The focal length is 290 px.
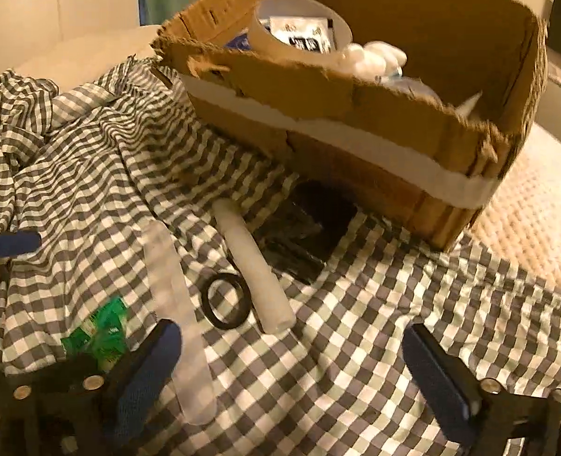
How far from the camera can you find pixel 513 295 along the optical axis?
162 millimetres

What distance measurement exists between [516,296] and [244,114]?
0.822ft

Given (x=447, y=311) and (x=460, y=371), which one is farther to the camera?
(x=447, y=311)

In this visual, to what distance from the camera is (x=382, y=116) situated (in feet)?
0.400

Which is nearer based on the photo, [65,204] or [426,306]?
[426,306]

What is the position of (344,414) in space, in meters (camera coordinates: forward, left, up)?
(0.147, -0.039, -0.114)

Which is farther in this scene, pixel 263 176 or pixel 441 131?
pixel 263 176

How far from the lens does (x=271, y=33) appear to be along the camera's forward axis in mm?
190

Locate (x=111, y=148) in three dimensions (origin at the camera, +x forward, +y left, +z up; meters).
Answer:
(0.296, 0.204, 0.097)

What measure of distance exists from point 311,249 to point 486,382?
14.6 cm

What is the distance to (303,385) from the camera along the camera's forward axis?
160mm

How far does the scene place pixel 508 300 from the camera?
0.163 meters

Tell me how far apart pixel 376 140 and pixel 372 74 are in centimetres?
9.9

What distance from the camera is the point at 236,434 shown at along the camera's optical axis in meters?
0.126

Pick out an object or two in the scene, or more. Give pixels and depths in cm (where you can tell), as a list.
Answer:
- ring (227, 301)
- black-and-white sachet (303, 35): 20.3 cm
- cardboard box (387, 116): 12.0 cm
- clear strip (181, 317)

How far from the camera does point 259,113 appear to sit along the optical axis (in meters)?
0.187

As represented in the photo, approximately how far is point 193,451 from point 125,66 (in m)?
0.601

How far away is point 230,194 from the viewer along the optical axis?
0.270 meters
